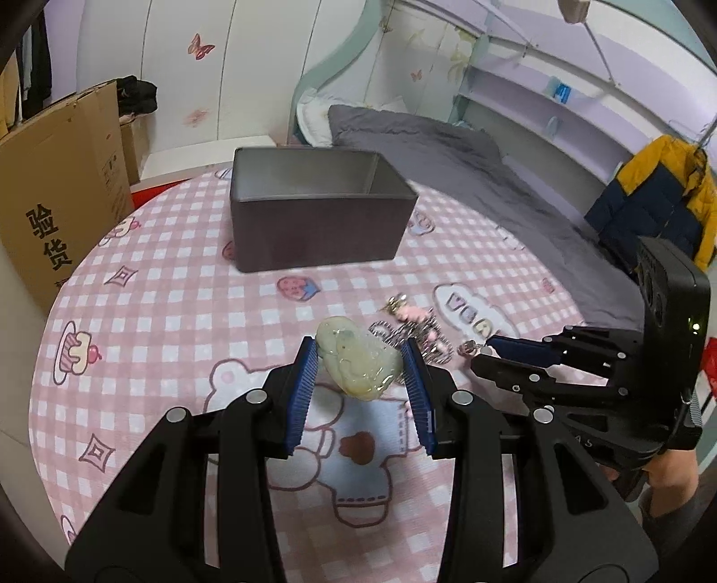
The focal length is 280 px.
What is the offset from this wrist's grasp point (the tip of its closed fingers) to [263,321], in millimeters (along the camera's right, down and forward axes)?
(-65, -4, 48)

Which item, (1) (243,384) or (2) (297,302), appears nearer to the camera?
(1) (243,384)

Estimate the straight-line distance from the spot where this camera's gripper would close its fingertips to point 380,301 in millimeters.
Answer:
87

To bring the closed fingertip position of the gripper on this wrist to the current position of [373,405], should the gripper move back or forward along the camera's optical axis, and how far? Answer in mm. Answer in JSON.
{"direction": "forward", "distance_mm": 25}

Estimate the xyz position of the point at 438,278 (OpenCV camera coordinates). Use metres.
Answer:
(0.072, 0.002, 0.249)

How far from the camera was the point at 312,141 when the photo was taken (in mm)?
1111

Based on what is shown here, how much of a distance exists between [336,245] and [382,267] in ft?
0.16

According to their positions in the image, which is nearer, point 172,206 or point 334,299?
point 334,299

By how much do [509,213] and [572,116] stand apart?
2.927ft

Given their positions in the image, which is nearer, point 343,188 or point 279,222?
point 279,222

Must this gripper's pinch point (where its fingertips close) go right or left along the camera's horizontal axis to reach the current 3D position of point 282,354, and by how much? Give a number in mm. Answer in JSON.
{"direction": "left", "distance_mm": 48}

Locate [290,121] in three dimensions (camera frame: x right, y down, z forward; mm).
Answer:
(-355, -791, 1231)

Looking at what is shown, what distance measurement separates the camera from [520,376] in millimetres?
143

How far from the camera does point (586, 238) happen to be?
40.80 inches

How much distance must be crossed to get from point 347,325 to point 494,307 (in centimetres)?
17.2

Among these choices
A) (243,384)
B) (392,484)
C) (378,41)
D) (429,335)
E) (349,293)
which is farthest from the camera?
(378,41)

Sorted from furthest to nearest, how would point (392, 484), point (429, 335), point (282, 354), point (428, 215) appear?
point (428, 215) > point (429, 335) > point (282, 354) > point (392, 484)

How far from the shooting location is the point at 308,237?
200 millimetres

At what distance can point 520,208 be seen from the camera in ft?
3.12

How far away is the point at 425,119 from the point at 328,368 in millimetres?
1467

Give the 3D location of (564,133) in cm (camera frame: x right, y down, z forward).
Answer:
(112.6, -78.6, 106.4)

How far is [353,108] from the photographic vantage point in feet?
3.65

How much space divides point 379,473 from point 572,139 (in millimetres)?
1692

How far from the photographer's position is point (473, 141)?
1.36m

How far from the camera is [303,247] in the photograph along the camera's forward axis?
206 millimetres

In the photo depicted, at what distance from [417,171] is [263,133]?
32.53 inches

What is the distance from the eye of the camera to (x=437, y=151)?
1144 millimetres
